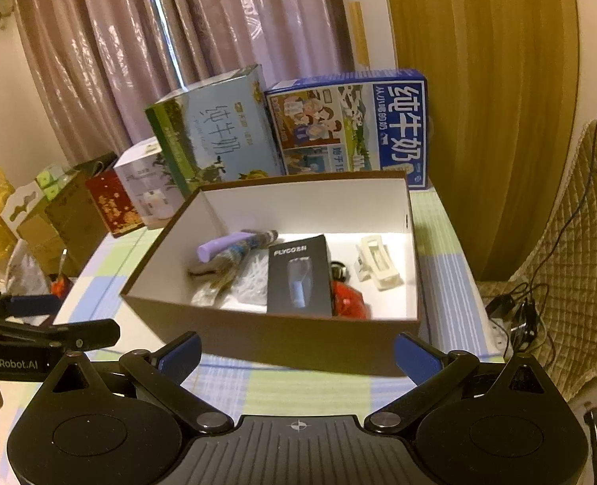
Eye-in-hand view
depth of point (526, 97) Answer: approximately 46.4 cm
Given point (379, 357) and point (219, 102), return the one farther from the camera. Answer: point (219, 102)
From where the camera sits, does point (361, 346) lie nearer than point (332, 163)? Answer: yep
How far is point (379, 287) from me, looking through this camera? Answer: approximately 38.6 cm
